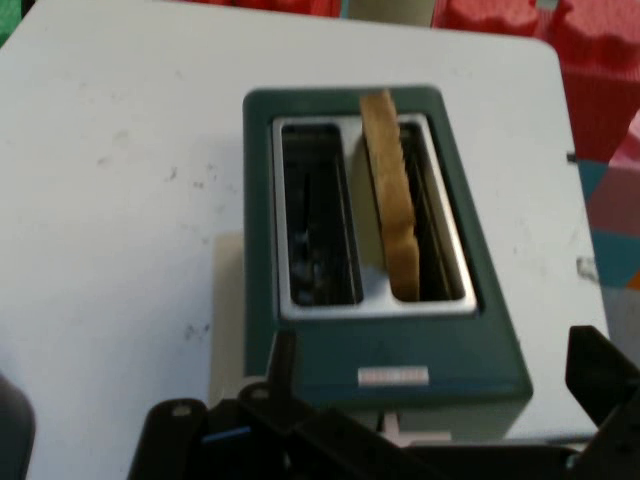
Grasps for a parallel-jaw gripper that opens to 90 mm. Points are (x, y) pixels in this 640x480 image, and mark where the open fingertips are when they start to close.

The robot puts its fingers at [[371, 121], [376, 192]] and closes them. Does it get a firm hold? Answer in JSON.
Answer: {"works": false, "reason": "finger_hits_object"}

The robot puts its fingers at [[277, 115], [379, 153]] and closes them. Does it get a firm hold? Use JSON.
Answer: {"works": false, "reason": "finger_hits_object"}

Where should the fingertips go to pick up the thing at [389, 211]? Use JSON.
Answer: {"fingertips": [[345, 192], [417, 183]]}

